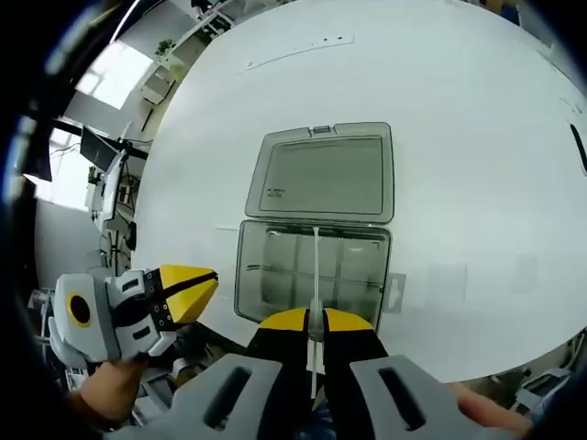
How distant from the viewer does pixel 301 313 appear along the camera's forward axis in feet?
0.325

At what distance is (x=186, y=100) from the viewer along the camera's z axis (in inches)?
18.45

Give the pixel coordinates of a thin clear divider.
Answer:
[315,261]

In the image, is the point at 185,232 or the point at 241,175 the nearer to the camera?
the point at 241,175

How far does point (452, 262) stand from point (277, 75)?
0.434m

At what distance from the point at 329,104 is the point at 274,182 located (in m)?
0.150

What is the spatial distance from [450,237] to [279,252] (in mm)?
208

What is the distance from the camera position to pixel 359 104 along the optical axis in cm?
23.3

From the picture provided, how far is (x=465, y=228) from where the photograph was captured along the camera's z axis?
165 mm

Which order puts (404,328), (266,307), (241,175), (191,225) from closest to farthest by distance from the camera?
(404,328) → (266,307) → (241,175) → (191,225)

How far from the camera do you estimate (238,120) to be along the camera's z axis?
32.2 cm

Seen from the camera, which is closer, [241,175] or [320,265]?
[320,265]

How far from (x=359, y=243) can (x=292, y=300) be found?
10.9 cm

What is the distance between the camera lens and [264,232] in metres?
0.254

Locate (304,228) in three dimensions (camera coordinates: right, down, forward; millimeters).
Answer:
(-5, 6, 231)

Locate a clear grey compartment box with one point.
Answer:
[266, 275]

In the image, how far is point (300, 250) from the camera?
9.23 inches

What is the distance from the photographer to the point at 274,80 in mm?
307

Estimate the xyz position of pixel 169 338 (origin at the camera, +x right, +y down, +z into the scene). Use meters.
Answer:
(-0.110, 0.090, 0.102)
